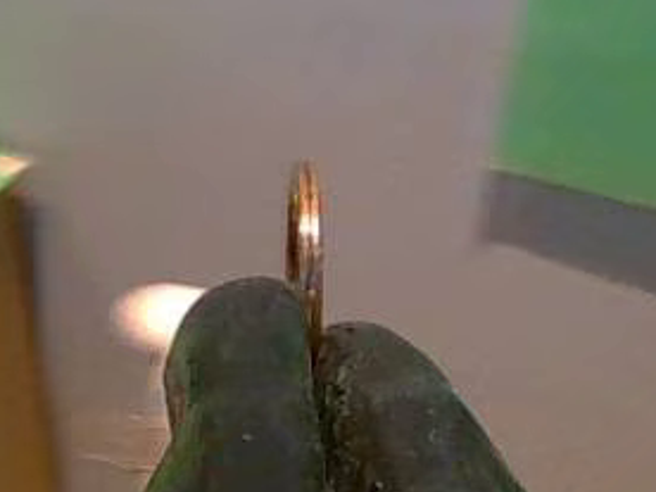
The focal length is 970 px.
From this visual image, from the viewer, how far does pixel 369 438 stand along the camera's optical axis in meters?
0.072

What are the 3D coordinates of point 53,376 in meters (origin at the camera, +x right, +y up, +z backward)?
(-0.235, -0.112, -0.797)

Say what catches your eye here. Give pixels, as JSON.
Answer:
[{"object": "keys", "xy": [307, 226]}]

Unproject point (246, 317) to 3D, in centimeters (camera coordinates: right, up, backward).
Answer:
(-0.8, -0.7, -8.9)

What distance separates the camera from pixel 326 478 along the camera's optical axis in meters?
0.074

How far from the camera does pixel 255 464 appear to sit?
66 mm

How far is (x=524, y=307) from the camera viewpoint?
0.569 m

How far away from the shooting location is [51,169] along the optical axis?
26.61 inches

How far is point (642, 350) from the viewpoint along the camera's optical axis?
0.554 meters

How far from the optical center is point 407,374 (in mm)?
80

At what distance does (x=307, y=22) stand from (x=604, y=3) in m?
0.158

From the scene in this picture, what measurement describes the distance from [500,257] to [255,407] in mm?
498

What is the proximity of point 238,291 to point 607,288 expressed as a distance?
0.477m

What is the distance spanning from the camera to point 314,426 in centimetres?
7.4
